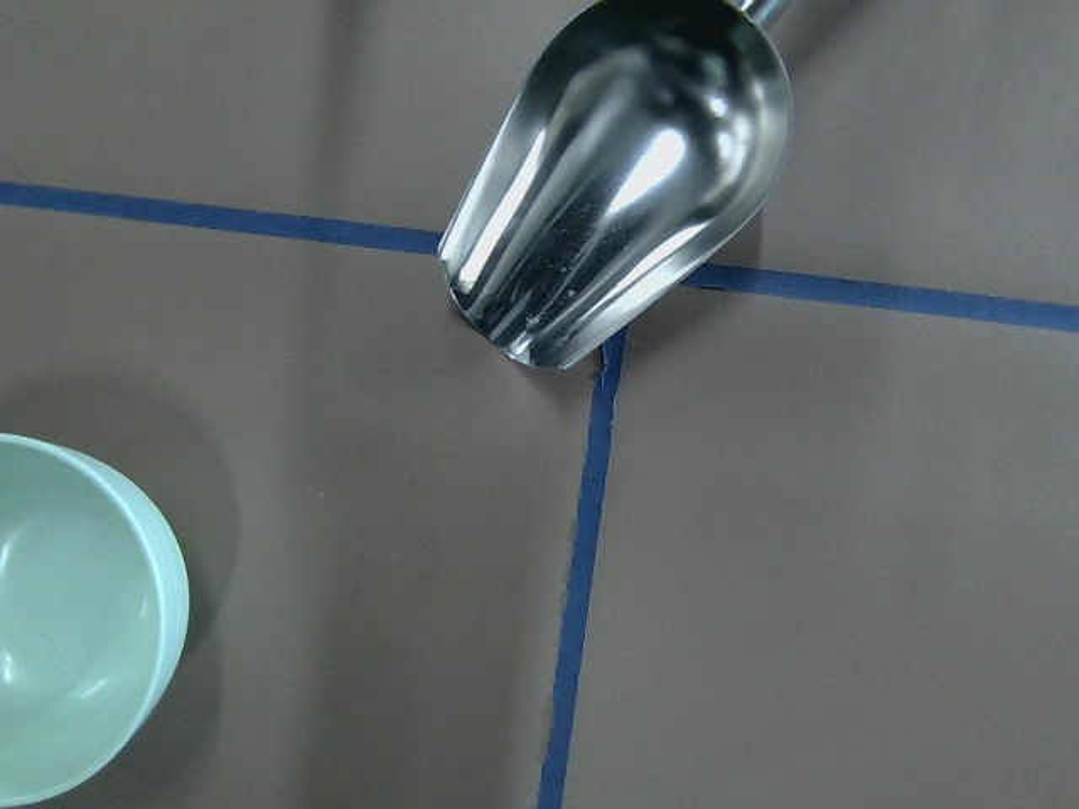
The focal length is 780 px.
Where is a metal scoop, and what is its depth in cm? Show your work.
Location: (638, 147)
Opposite edges: (514, 101), (735, 230)
Span in the image = sqrt((735 - 514)**2 + (230 - 101)**2) = 256 px
True span ~ 9.4 cm
Distance = focal length * true span / span in the image = 780 * 9.4 / 256 = 28.6 cm
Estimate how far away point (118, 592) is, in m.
0.33
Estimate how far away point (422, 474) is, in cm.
32.4
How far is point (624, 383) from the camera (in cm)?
31.7
